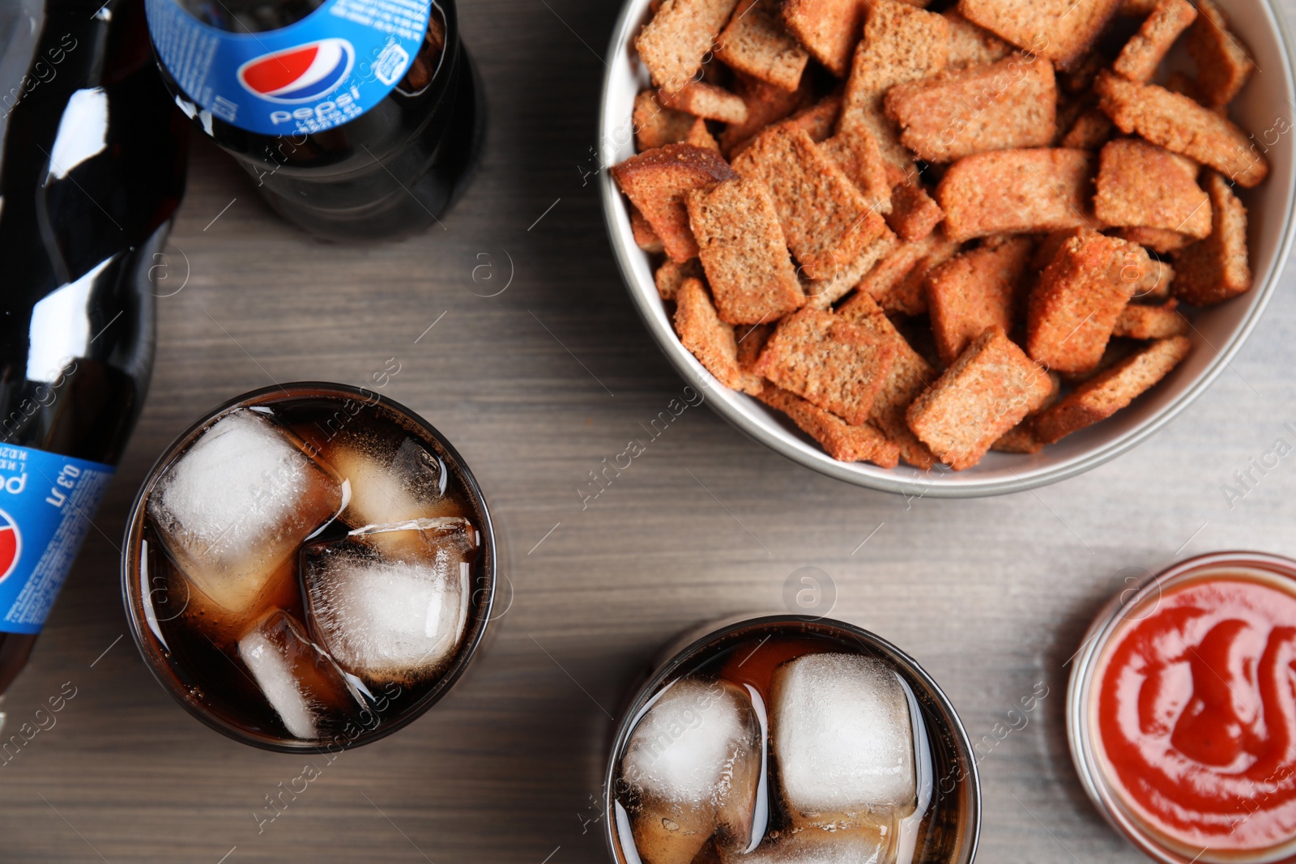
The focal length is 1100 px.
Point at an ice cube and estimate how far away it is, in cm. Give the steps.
Location: (241, 507)
Endpoints: (194, 585), (288, 432)
Apparent size = √((288 − 194)² + (585 − 432)²) = 180 px
True size ≈ 3.8 cm
Depth = focal length × true size / apparent size = 1100 × 3.8 / 180 = 23.2 cm
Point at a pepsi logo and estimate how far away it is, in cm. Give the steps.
Location: (298, 71)
Endpoints: (240, 83), (354, 58)
Apparent size = √((354 − 240)² + (83 − 58)²) = 117 px
True size ≈ 2.2 cm
Depth = focal length × true size / apparent size = 1100 × 2.2 / 117 = 20.7 cm
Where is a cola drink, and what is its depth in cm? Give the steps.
Location: (309, 568)
Endpoints: (138, 643), (479, 492)
Apparent size = √((479 − 138)² + (643 − 492)²) = 373 px
True size ≈ 7.9 cm
Depth = focal length × true size / apparent size = 1100 × 7.9 / 373 = 23.3 cm
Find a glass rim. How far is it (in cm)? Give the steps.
Location: (134, 570)
Endpoints: (121, 555), (496, 580)
Apparent size = √((496 − 121)² + (580 − 555)²) = 376 px
True size ≈ 7.9 cm
Depth = focal length × true size / apparent size = 1100 × 7.9 / 376 = 23.1 cm
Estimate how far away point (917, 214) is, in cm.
24.2
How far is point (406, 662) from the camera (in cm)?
23.1
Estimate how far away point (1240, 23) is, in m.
0.241
